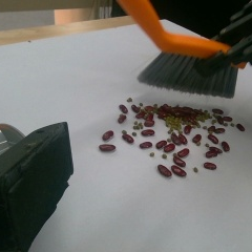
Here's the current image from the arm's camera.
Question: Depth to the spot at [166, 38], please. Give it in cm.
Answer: About 25.4cm.

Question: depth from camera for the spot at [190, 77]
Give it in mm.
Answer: I'd estimate 290mm.

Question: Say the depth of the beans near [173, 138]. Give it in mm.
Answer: Approximately 269mm.

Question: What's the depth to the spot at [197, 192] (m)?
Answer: Depth: 0.216m.

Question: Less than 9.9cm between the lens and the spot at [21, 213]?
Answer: yes

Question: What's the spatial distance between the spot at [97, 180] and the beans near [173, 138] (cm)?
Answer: Roughly 10.5cm in a straight line.

